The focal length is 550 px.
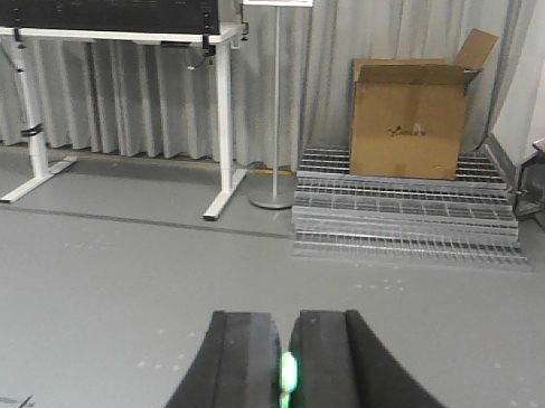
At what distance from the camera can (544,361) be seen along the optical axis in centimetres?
170.4

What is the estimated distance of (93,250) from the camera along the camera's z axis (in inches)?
91.35

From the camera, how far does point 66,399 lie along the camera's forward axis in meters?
1.543

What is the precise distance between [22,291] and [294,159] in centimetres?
161.2

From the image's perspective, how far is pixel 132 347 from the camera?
1746 millimetres

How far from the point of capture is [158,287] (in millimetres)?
2065

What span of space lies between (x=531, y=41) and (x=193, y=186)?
1.883 metres

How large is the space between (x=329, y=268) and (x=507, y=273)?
70.9 centimetres

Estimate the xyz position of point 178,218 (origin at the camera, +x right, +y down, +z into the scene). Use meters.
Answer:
(-0.444, 0.069, 2.623)

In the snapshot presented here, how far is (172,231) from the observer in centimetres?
248.9

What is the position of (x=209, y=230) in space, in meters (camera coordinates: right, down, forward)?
(-0.283, 0.121, 2.504)

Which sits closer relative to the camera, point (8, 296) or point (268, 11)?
point (8, 296)

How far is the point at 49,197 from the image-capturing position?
111.50 inches

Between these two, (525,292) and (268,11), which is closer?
(525,292)

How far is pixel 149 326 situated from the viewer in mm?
1844

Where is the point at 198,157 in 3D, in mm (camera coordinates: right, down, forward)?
(-437, -279, 3288)

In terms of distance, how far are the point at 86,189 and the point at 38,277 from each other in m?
0.898

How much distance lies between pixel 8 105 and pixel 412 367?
2.954 meters

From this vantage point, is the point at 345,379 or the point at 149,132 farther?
the point at 149,132

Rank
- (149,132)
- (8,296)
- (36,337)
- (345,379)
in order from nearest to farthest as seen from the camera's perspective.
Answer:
1. (345,379)
2. (36,337)
3. (8,296)
4. (149,132)

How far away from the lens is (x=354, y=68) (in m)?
2.799

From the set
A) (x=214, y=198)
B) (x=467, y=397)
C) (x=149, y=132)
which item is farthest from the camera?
(x=149, y=132)

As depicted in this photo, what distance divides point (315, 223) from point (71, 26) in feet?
4.432
